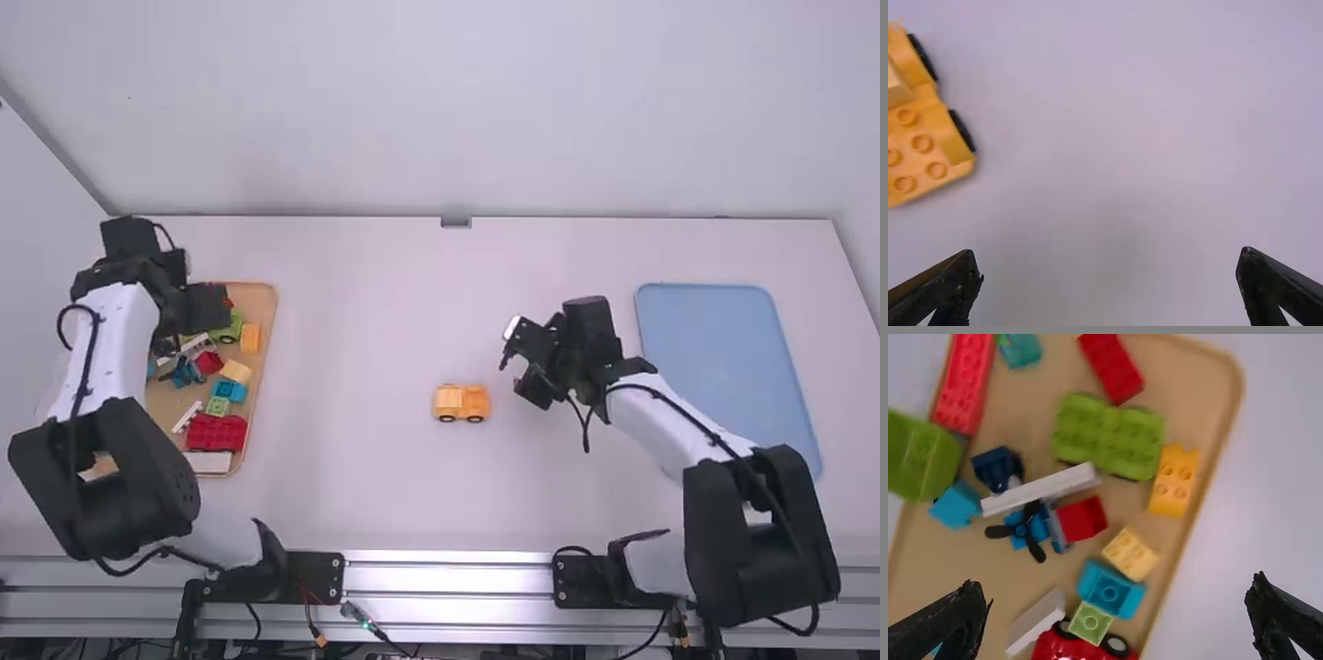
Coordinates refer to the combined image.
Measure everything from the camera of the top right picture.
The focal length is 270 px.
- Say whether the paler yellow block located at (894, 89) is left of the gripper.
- yes
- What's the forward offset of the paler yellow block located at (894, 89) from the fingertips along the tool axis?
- 5.8 cm
